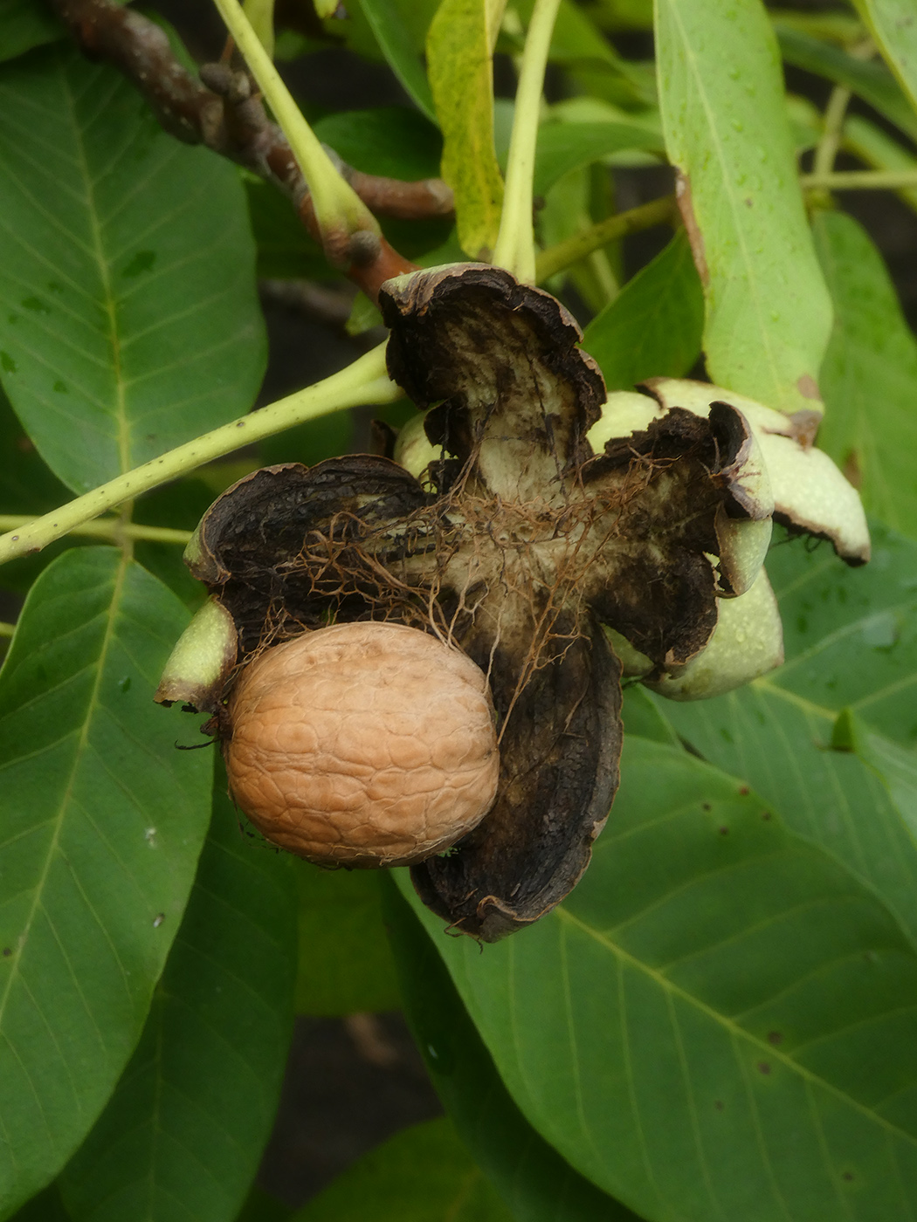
* **the walnut shell at pixel (x=363, y=744) camera depth:** 239mm
* **the walnut shell at pixel (x=363, y=744) real width:** 34mm
* **estimated width of the dried husk fragment at pixel (x=506, y=562):** 84mm
